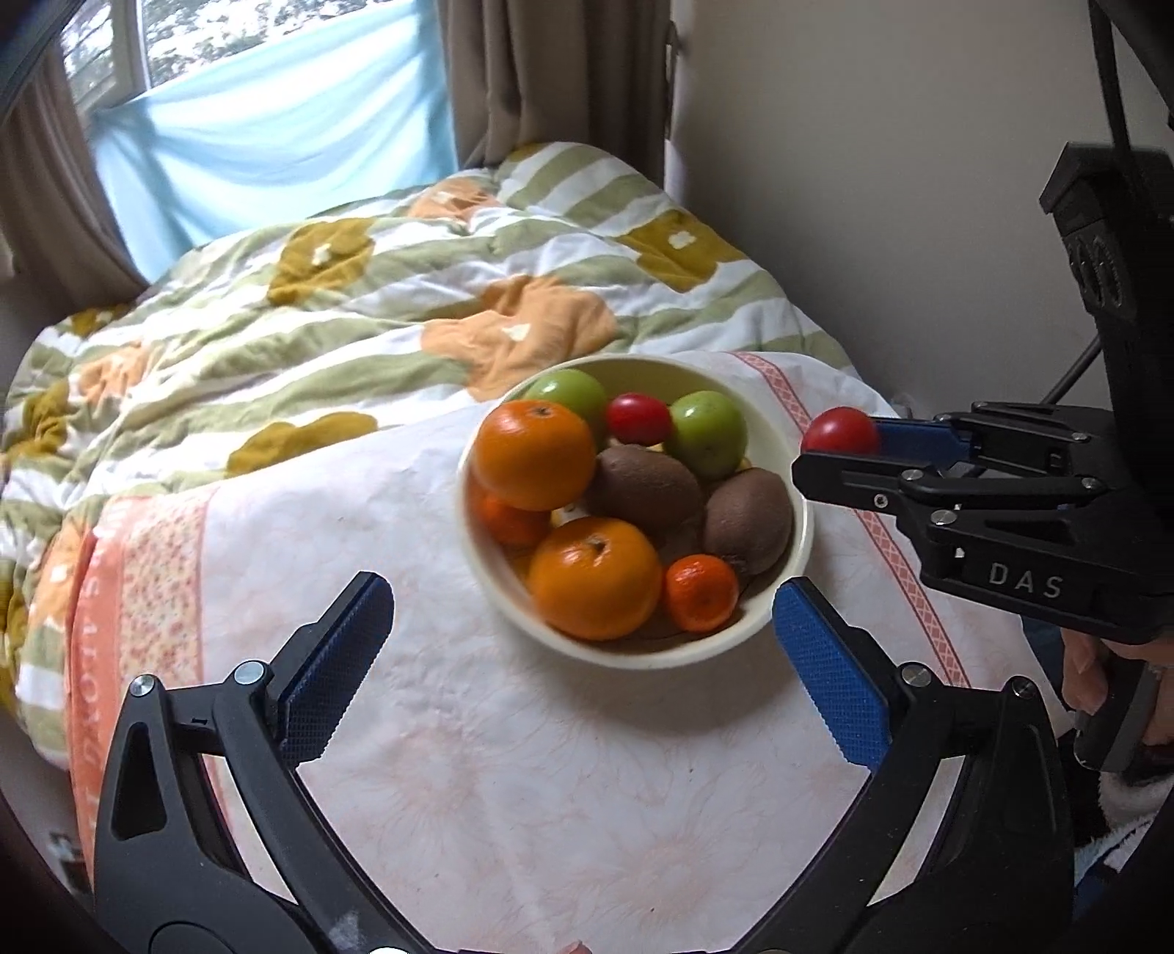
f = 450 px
the tangerine @ 596,577 width: 60 mm
Euclidean the tangerine @ 596,577–the pale patterned cloth @ 527,800: 121 mm
